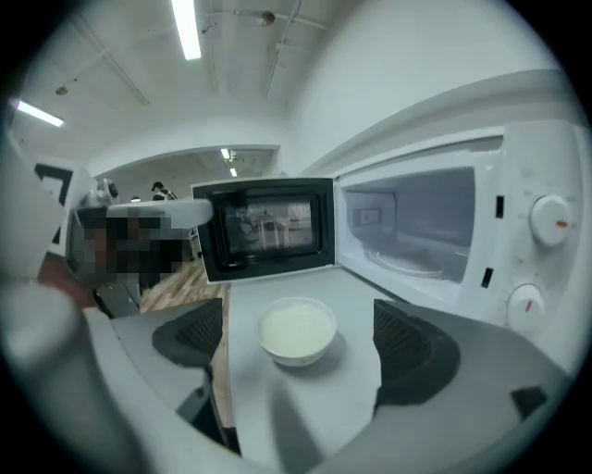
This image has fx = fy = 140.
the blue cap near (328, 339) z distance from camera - Blue cap not visible.
